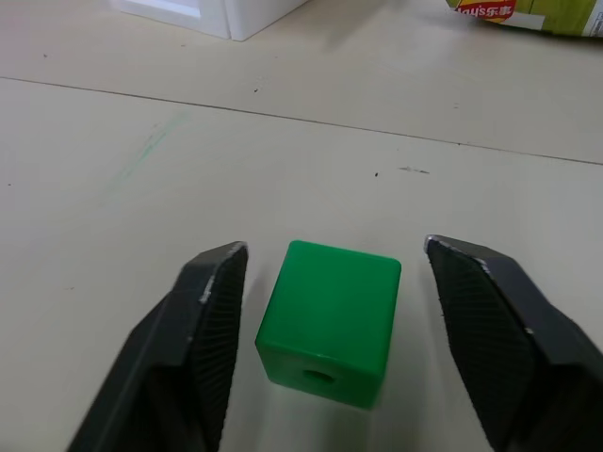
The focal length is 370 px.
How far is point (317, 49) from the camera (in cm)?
23.8
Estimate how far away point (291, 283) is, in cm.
9.0
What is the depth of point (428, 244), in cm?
10.5
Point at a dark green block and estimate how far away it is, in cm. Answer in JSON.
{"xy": [331, 321], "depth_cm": 8.3}
